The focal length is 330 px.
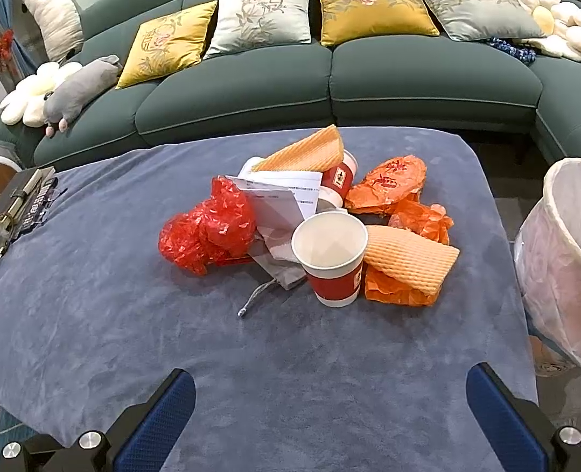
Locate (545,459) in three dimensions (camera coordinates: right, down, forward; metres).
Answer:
(0.061, 0.054, 0.048)

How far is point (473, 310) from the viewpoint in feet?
1.001

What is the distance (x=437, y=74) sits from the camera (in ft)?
2.748

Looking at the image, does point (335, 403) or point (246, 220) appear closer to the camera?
point (335, 403)

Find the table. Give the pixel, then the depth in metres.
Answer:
(272,406), 0.286 metres

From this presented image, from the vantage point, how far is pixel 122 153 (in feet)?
3.809

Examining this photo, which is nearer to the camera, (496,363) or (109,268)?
(496,363)

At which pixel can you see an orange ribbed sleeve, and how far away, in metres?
[408, 257], 0.320 metres

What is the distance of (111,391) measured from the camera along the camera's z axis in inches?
12.72

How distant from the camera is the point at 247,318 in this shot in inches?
14.01

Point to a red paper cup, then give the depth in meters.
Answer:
[331,257], 0.290 meters

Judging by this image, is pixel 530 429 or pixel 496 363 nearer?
pixel 530 429

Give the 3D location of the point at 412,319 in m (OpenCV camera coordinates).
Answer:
(0.124, 0.085, 0.316)

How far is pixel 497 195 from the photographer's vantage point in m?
0.963

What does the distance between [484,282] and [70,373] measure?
1.759 feet

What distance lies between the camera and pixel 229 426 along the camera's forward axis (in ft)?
0.917

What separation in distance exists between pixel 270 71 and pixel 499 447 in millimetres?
1096

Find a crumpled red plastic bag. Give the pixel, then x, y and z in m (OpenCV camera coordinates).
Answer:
(208,233), at (-0.089, -0.003, 0.355)

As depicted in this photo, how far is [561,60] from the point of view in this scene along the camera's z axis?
32.19 inches

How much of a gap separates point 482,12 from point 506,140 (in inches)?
21.05

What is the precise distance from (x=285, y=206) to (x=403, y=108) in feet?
2.467
